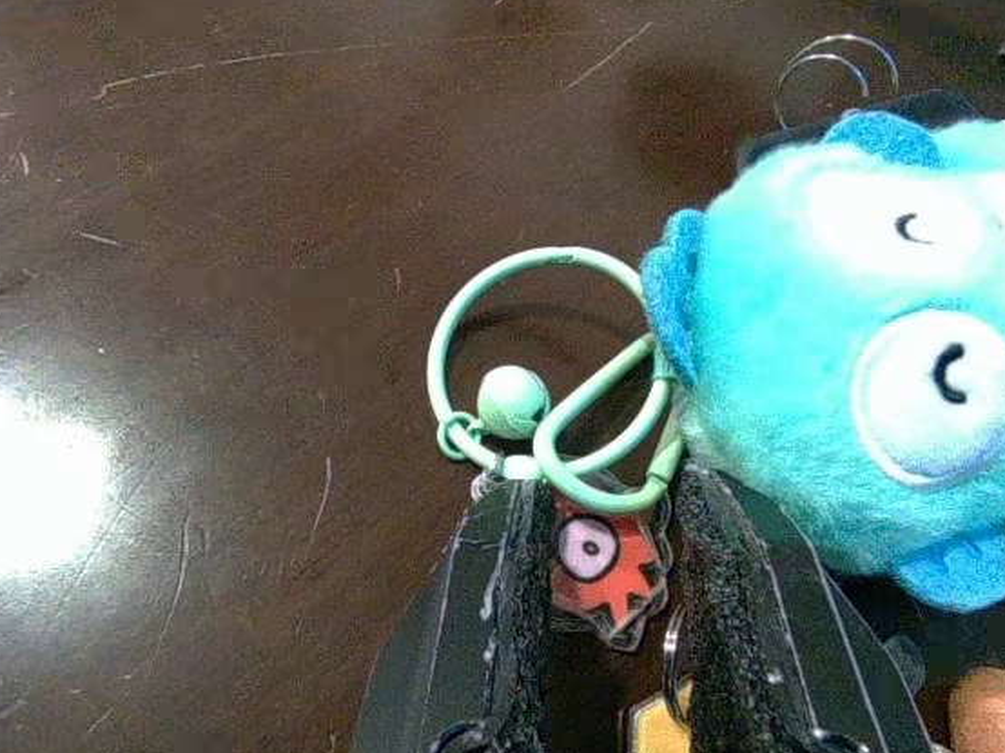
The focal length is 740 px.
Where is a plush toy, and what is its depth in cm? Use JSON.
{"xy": [878, 314], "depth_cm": 10.1}
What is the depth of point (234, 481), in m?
0.12
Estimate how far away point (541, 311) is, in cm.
14.2
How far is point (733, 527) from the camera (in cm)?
9.2
